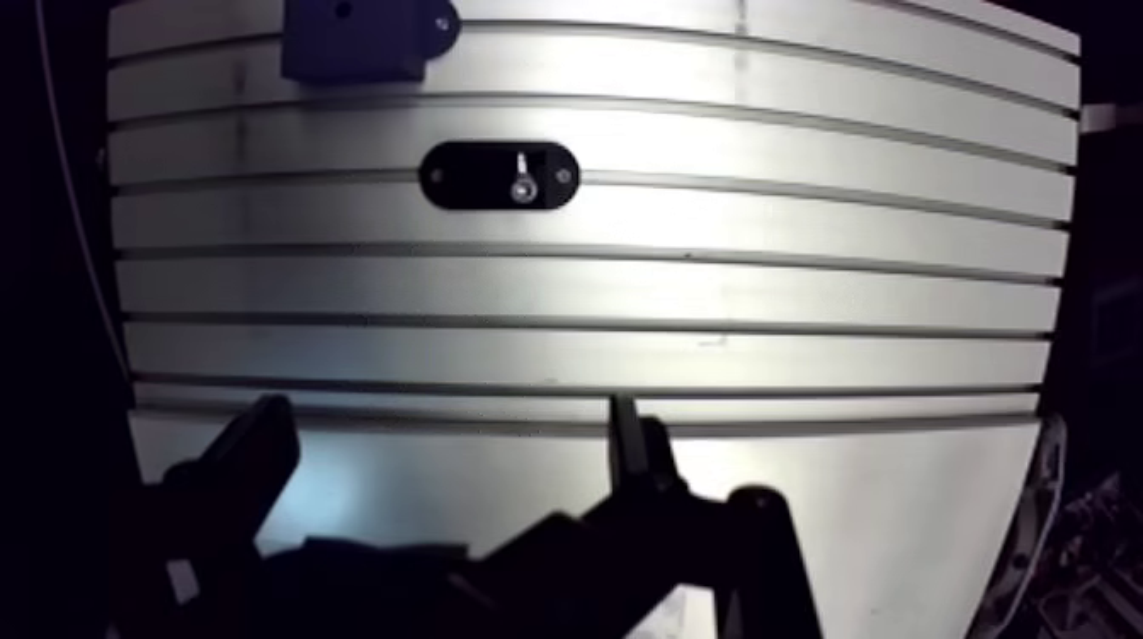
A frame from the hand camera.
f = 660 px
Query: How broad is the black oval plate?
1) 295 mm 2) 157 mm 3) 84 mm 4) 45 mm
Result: 4
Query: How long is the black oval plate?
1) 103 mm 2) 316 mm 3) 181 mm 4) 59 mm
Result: 1
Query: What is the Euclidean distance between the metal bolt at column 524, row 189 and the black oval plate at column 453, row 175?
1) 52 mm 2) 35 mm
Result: 1
